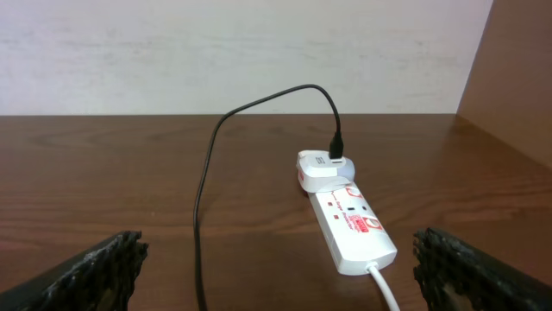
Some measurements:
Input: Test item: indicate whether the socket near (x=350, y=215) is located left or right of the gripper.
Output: right
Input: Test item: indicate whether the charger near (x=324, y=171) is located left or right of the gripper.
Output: right
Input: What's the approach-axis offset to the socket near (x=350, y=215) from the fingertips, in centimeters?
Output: 18.9 cm
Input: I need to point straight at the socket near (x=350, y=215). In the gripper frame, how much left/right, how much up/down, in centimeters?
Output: right 8.6 cm, then down 12.4 cm
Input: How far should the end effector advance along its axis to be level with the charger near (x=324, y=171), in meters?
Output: 0.234 m
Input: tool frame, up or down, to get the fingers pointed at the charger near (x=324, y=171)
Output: down
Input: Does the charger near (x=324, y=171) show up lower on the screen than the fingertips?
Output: no
